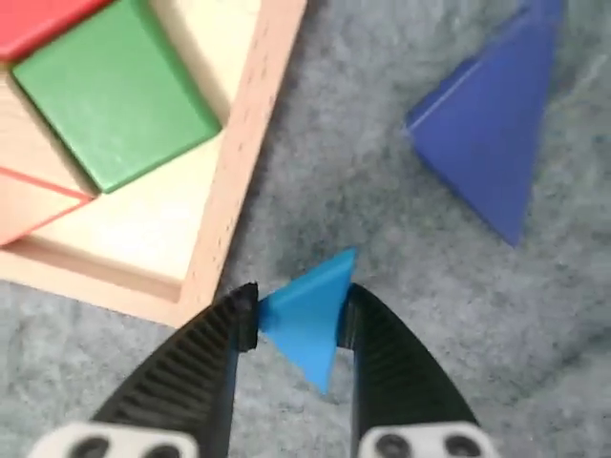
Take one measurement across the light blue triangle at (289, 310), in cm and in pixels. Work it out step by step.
True span ≈ 2.2 cm
Endpoints: (261, 305), (339, 321)
Span in the image = √((339 − 261)² + (321 − 305)²) = 80 px
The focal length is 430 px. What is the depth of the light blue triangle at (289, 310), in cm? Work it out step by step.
Depth = focal length × true span / span in the image = 430 × 2.2 / 80 = 11.8 cm
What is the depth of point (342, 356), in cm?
14.8
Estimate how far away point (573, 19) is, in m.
0.106
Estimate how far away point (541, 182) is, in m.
0.123
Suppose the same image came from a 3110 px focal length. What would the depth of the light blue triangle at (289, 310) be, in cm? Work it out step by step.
Depth = focal length × true span / span in the image = 3110 × 2.2 / 80 = 85.5 cm
